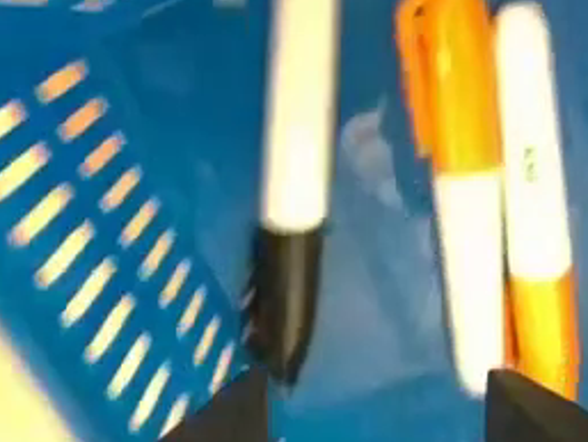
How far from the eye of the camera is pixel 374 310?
0.523 feet

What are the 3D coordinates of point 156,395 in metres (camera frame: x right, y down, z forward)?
(-0.024, 0.030, 0.126)

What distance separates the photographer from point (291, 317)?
0.493 feet

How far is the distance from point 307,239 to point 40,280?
5.4 centimetres

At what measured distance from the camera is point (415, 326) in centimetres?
16.1

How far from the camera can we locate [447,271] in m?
0.147

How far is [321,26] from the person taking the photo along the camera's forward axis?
0.130 meters

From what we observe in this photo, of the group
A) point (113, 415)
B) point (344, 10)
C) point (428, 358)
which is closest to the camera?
point (113, 415)

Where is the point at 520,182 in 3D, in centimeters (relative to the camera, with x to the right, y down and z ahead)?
(4.2, -0.7, 13.7)

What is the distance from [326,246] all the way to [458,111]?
0.132 feet

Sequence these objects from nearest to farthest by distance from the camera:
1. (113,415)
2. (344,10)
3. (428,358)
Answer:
(113,415)
(344,10)
(428,358)

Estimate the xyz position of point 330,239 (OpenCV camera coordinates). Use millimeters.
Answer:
(8, 4, 153)

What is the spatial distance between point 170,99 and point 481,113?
2.27 inches

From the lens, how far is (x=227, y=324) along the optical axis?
0.521 ft

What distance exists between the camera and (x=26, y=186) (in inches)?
4.34

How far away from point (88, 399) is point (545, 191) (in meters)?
0.089

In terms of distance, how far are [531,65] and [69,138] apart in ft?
0.264

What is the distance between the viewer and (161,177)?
5.82 inches

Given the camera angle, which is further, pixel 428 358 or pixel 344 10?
pixel 428 358

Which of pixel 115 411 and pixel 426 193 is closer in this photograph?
pixel 115 411

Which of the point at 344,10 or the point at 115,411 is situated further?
the point at 344,10

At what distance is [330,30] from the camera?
0.131 m
